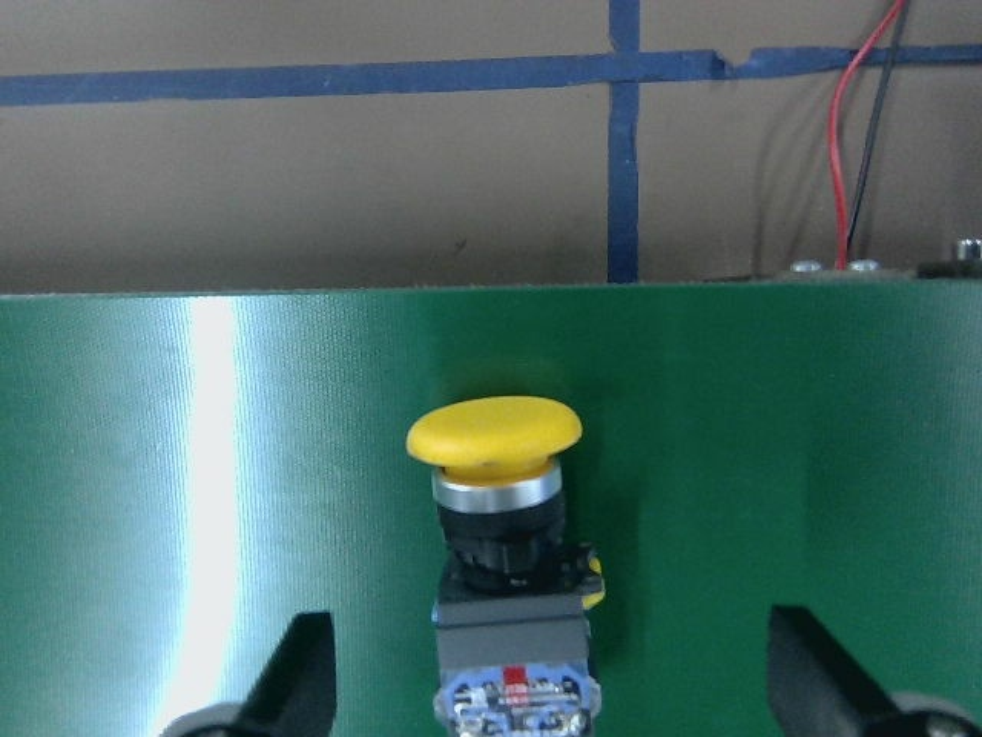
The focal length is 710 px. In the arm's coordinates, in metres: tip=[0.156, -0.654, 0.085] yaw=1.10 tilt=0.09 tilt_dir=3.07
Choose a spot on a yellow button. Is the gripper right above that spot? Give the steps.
Yellow button: pixel (488, 441)
Spot straight below the gripper: (546, 625)
Offset right in the image ≈ -0.012 m
Offset up in the image ≈ 0.041 m
Image right, in the arm's axes = (cos(yaw), sin(yaw)) = (cos(1.10), sin(1.10)) = (0.454, 0.891)
Image up, in the arm's axes = (-sin(yaw), cos(yaw)) = (-0.891, 0.454)
Move = offset right × image right + offset up × image up = -0.012 × (0.454, 0.891) + 0.041 × (-0.891, 0.454) = (-0.042, 0.008) m
Target = tip + move = (0.156, -0.654) + (-0.042, 0.008) = (0.114, -0.646) m
Length of the move = √((-0.042)² + 0.008²) = 0.043 m
Lined up (within 0.02 m)? 0.043 ≥ 0.02, so no
